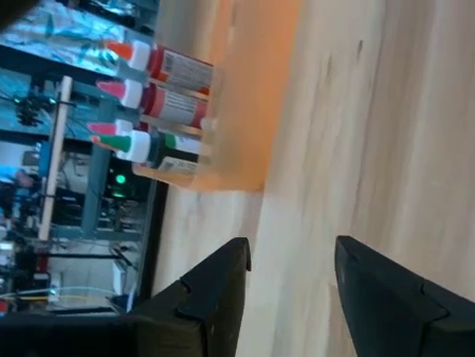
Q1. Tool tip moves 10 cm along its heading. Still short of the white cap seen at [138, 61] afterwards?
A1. yep

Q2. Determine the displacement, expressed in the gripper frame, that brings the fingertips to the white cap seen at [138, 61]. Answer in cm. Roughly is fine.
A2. 13 cm to the left, 6 cm up and 27 cm forward

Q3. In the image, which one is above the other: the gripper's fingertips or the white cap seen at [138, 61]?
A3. the white cap seen at [138, 61]

